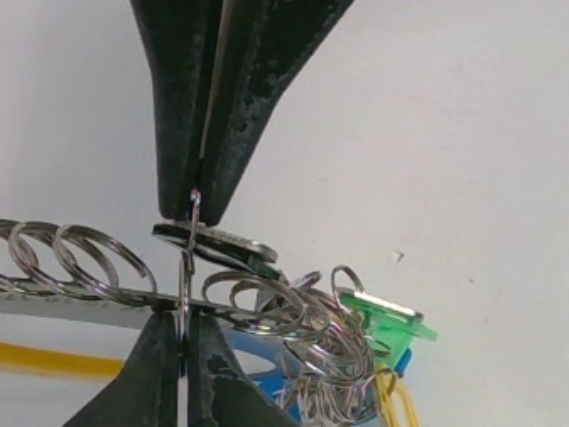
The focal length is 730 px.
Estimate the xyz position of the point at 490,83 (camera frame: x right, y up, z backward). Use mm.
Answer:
(82, 52, -309)

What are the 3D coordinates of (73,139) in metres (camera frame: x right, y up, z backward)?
(-0.103, 0.036, -0.345)

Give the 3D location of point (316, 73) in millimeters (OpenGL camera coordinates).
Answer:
(13, 62, -330)

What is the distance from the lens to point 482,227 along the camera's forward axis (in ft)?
0.930

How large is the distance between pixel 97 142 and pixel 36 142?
0.034 meters

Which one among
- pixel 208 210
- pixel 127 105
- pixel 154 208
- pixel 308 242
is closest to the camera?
pixel 208 210

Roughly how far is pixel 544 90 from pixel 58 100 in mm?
222

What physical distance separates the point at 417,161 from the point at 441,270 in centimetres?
4.8

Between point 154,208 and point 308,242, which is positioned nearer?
point 308,242

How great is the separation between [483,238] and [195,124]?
0.633 feet

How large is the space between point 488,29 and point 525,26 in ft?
0.047

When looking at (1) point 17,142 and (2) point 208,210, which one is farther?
(1) point 17,142

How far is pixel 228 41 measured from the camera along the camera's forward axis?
10.2 centimetres

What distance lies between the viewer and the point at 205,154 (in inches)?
4.71

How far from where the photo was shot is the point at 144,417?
88 millimetres

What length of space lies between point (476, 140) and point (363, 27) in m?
0.076

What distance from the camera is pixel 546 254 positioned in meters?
0.274

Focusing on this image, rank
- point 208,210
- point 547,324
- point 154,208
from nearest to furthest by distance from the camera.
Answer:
1. point 208,210
2. point 547,324
3. point 154,208

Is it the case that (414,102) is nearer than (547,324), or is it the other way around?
(547,324)

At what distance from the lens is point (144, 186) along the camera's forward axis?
1.066ft

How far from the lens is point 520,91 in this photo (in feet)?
1.000

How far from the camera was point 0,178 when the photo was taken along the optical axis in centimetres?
34.5

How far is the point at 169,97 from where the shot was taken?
0.351 ft
